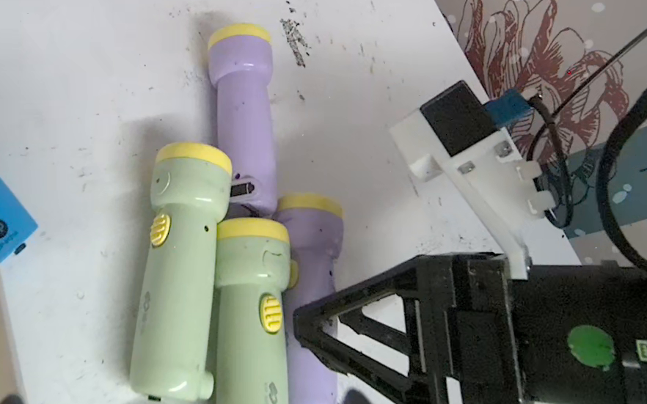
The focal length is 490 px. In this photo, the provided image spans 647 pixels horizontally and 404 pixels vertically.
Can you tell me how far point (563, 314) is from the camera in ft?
0.83

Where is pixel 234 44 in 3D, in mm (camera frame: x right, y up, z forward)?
(-58, 98, 317)

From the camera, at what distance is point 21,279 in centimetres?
21.6

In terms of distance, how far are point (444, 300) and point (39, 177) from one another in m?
0.20

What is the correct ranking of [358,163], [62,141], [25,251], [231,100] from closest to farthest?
[25,251]
[62,141]
[231,100]
[358,163]

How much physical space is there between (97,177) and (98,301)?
64 millimetres

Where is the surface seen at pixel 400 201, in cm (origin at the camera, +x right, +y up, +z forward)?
(5.9, 0.3, 45.8)

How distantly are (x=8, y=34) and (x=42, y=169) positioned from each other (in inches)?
3.18

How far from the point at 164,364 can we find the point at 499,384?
0.14 m

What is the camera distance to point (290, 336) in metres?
0.29

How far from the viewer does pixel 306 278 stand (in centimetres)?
30.4

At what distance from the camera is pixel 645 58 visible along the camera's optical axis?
2.034ft

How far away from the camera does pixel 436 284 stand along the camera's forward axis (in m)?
0.24

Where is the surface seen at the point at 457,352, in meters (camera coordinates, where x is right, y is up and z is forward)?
(0.051, -0.057, 0.243)

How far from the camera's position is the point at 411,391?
25.0 centimetres

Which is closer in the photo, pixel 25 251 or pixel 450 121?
pixel 25 251

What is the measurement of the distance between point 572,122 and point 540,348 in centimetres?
49.0

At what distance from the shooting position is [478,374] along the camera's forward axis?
0.788 ft

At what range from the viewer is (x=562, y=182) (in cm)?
70.1

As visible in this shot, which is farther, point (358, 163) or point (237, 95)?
point (358, 163)

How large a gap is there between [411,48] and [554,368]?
1.254 ft

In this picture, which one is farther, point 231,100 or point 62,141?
point 231,100

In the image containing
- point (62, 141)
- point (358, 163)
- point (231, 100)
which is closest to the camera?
point (62, 141)
